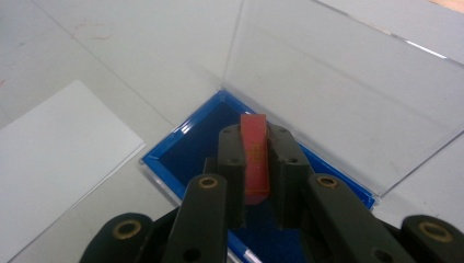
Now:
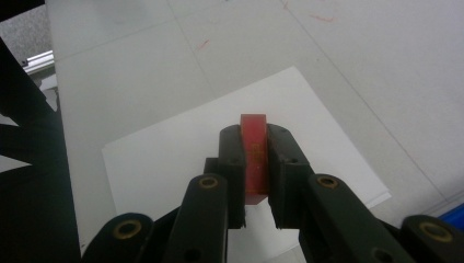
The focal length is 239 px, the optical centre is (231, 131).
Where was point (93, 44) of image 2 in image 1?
out of view
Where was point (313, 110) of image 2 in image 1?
[92, 105]
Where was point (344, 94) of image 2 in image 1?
[116, 87]
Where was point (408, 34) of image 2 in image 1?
[164, 32]
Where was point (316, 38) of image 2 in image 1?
[96, 54]
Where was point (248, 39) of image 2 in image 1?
[41, 70]
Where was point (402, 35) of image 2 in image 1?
[160, 34]
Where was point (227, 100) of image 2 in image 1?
[21, 121]
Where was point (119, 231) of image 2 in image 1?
on the gripper
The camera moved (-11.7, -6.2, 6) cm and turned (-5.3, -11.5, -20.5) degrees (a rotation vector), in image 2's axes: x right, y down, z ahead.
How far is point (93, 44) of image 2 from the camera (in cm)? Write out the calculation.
Same point in image 1: out of view, so can't triangulate
Depth ≈ 19.9 cm
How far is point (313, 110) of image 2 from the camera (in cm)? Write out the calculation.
Same point in image 1: (92, 105)
Lens distortion: small
Corrected for the turn = (92, 105) rotated by (5.3, 11.5, 20.5) degrees = (167, 50)
Disparity in x = 167 - 313 = -146 px
Pixels from centre = 167 - 231 = -64 px
Depth = (focal length * move right - pixels from centre * move ahead) / disparity = (239 * (-11.7) - (-64) * 6) / (-146) = (-2796.3 - (-384)) / (-146) = -2412.3 / (-146) = 16.5 cm
